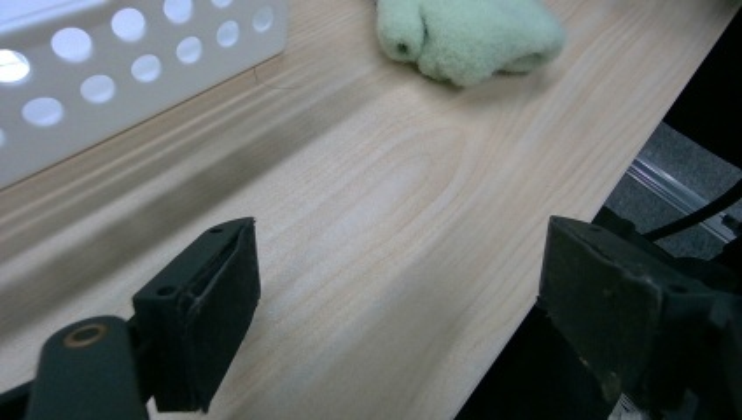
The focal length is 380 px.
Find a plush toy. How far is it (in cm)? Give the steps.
Location: (468, 39)
Opposite edges: (380, 42), (562, 42)
Apparent span = 562 - 380 = 182 px
True span ≈ 7.9 cm
Distance = focal length · true span / apparent span = 380 · 7.9 / 182 = 16.5 cm
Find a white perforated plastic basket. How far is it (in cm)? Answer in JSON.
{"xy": [107, 60], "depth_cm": 10.5}
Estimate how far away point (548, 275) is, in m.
0.089
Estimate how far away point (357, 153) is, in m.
0.143
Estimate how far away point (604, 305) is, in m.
0.071
